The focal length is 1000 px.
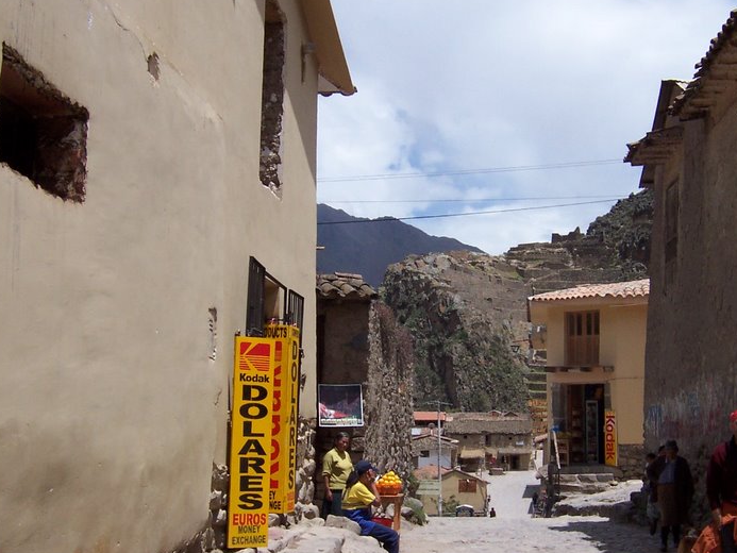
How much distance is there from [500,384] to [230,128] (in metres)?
64.6

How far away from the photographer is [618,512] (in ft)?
58.5

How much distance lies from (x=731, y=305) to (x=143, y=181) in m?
8.75

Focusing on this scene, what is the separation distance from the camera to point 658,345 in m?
16.6

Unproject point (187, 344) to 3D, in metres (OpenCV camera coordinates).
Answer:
(-1.18, 0.44, 6.60)

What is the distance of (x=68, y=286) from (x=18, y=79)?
3.13 ft

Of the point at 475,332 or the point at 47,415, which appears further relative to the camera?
the point at 475,332

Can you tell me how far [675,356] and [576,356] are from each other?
1666 cm

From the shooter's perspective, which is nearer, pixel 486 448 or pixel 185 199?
pixel 185 199

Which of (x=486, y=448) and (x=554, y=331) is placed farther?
(x=486, y=448)

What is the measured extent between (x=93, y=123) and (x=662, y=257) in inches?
509

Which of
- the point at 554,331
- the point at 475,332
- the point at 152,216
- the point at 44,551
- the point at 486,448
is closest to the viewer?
the point at 44,551

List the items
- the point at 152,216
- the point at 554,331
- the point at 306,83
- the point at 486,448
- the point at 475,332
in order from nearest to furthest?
the point at 152,216
the point at 306,83
the point at 554,331
the point at 486,448
the point at 475,332

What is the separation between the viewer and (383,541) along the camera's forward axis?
397 inches

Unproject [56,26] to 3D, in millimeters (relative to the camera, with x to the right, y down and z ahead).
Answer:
(-1439, -1155, 4761)

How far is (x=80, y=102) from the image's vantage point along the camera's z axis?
503cm

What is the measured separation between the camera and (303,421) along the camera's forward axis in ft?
37.0

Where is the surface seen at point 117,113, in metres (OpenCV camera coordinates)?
(-1.34, -0.87, 5.46)

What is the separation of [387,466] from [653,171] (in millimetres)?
7118

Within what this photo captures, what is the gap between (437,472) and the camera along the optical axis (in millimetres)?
39082

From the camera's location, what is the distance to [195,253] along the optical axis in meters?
6.73

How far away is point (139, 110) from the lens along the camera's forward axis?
578cm

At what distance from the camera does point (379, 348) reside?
15533 millimetres
